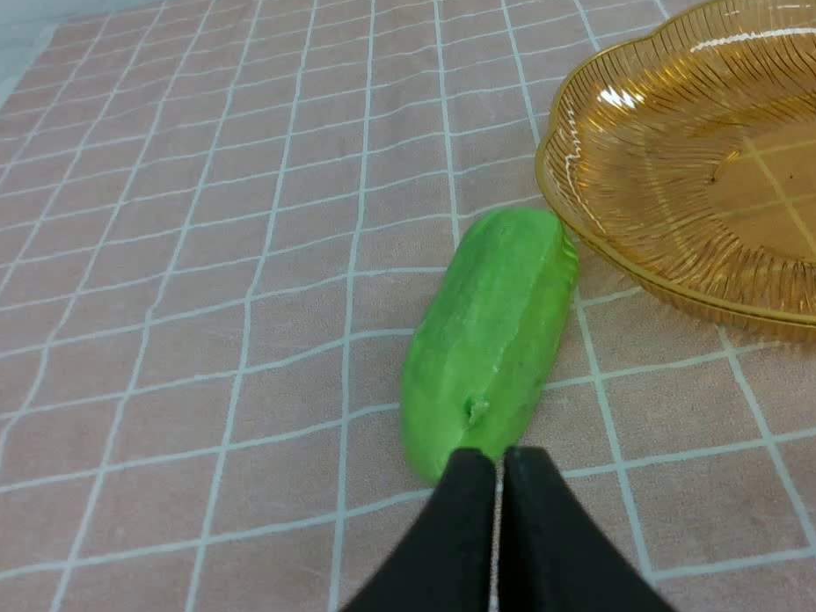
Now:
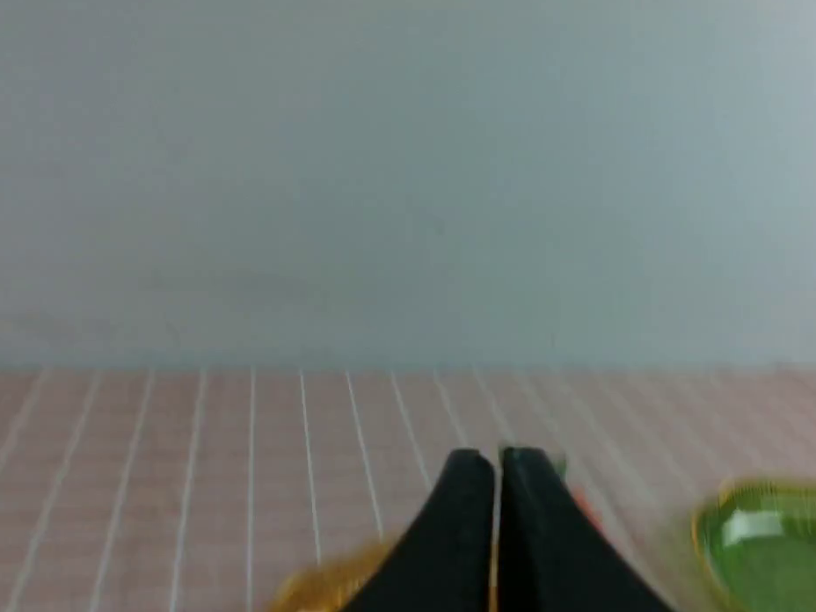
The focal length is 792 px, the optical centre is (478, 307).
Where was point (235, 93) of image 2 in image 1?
out of view
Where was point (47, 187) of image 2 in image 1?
out of view
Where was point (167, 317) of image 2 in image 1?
out of view
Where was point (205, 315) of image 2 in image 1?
out of view
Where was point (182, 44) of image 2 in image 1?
out of view
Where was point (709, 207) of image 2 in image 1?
out of view
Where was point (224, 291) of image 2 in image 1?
out of view
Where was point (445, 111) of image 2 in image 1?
out of view
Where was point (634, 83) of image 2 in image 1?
out of view
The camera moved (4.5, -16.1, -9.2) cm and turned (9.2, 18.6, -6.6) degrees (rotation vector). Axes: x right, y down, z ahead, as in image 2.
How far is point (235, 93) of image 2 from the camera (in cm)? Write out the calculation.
Same point in image 1: out of view, so can't triangulate
Estimated depth ≈ 49.1 cm
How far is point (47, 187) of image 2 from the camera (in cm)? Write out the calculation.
Same point in image 1: out of view, so can't triangulate
Estimated depth ≈ 49.3 cm
